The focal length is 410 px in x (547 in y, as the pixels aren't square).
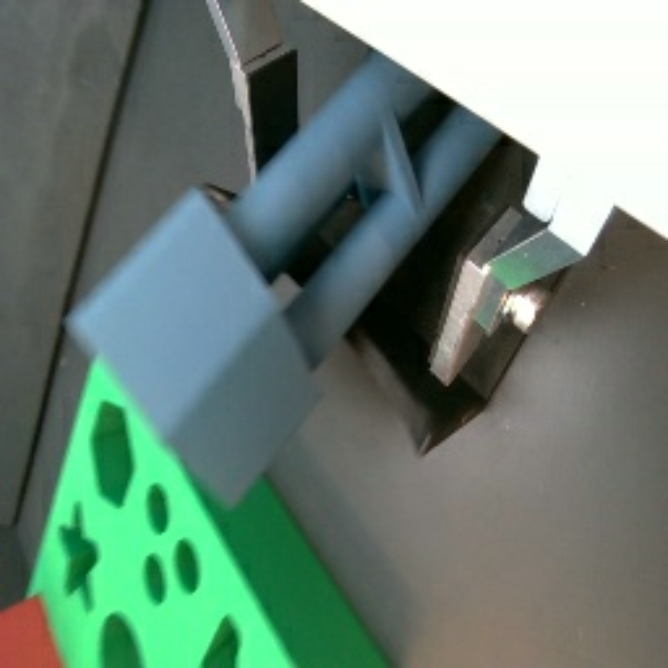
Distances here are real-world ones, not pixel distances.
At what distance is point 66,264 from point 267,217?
13.20 inches

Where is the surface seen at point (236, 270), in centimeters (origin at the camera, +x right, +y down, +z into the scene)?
(-2.4, -1.3, 10.8)

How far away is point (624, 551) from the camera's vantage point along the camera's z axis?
152 mm

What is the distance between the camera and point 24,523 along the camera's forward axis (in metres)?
0.45

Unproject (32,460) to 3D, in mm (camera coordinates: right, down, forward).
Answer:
(-318, 101, 438)

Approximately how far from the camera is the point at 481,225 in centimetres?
17.4

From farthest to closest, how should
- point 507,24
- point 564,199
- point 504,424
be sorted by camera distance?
point 504,424 > point 564,199 > point 507,24

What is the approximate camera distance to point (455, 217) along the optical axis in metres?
0.18

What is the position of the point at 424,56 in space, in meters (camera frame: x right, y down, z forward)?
(0.019, -0.040, 0.078)

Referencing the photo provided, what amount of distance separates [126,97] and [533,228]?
342mm

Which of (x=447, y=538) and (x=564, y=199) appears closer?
(x=564, y=199)

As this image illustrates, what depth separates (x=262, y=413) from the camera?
12.1cm

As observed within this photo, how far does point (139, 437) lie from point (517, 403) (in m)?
0.20

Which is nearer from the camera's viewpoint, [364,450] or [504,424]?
[504,424]

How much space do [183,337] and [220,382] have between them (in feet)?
0.04

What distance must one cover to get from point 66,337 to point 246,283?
0.37 meters

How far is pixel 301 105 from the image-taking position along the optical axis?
235mm

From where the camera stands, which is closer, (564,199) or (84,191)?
(564,199)

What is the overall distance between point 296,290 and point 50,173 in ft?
0.82

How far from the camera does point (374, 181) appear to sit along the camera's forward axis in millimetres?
150

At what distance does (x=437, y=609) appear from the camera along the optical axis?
192 mm

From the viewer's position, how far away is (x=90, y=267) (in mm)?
367

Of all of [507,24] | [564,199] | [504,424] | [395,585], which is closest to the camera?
[507,24]
